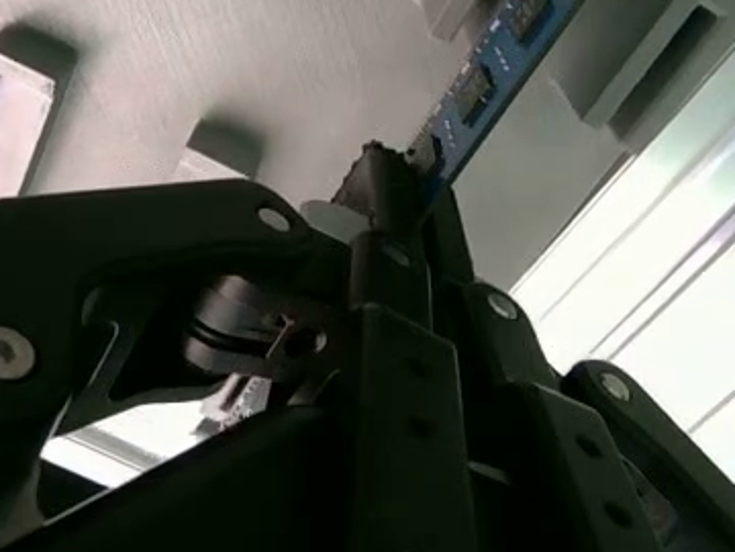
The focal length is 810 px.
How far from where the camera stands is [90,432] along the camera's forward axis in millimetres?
251

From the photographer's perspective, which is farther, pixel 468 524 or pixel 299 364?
pixel 299 364

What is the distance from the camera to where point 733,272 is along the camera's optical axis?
21.6 centimetres

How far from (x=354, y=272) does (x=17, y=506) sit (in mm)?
58

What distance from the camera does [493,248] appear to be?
205 millimetres

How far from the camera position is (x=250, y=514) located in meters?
0.07

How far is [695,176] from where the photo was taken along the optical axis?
201 millimetres

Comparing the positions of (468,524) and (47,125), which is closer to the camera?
(468,524)

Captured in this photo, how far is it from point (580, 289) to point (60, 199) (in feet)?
0.51

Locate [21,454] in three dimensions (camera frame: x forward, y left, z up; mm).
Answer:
(73, 31, -16)

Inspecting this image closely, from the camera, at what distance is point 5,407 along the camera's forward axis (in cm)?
6.9

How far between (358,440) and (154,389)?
0.125 ft

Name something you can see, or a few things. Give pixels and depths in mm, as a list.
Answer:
- grey holder block (9, 117): 176 mm

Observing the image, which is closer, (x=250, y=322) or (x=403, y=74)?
(x=250, y=322)

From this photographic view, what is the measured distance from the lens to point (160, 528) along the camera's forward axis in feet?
0.23

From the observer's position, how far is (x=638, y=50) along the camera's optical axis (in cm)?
15.5

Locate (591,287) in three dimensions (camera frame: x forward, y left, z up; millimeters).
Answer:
(220, -60, -3)
